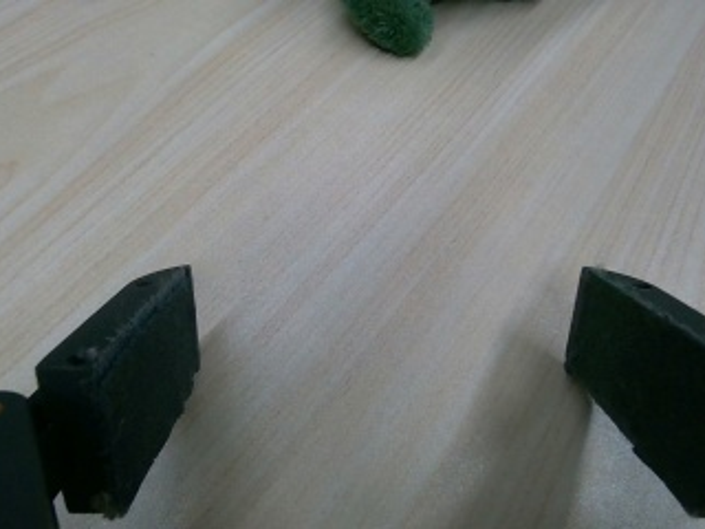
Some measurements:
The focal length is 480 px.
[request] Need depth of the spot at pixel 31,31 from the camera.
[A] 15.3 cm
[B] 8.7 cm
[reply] A
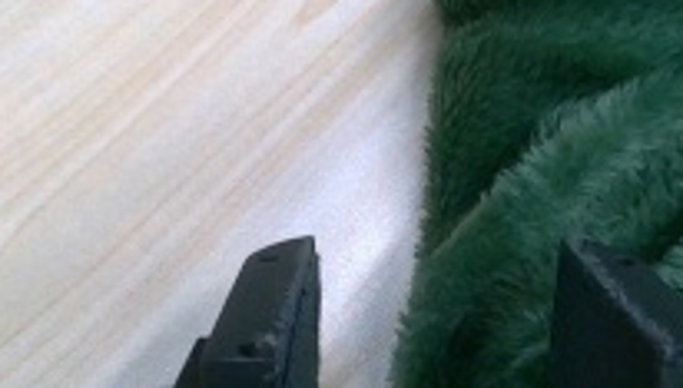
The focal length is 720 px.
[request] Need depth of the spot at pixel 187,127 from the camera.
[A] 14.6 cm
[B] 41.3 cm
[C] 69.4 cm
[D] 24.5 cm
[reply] A
